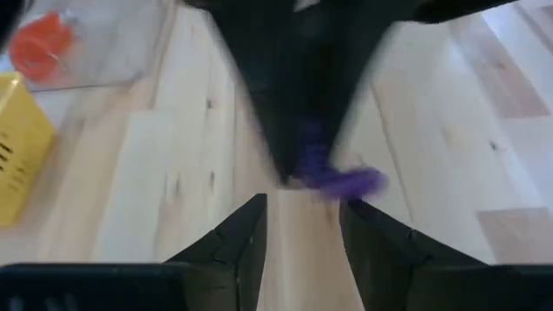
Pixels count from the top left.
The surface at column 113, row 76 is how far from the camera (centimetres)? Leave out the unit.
28.9
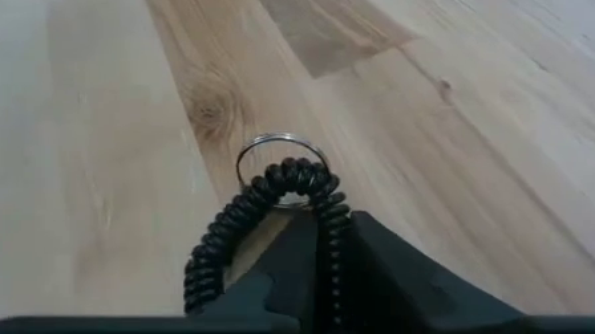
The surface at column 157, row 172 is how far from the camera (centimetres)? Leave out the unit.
10.4
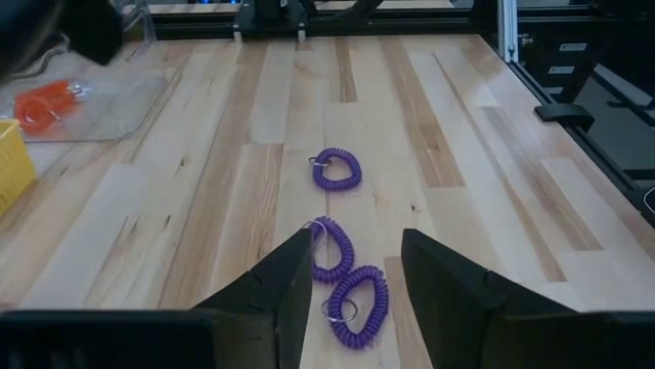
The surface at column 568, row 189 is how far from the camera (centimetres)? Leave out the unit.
30.8
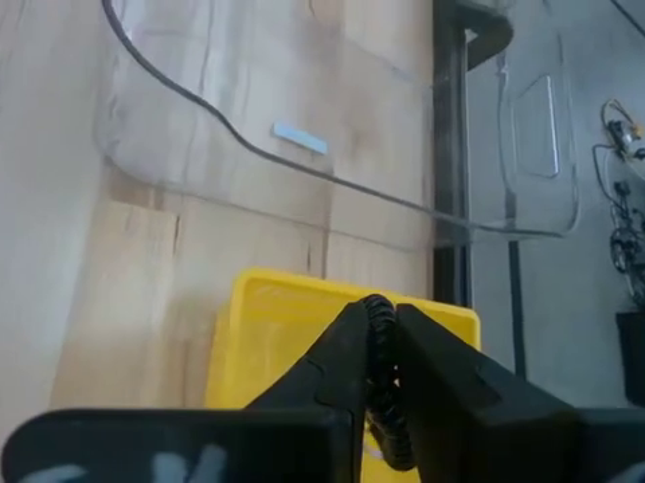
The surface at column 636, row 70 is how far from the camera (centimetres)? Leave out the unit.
300.5
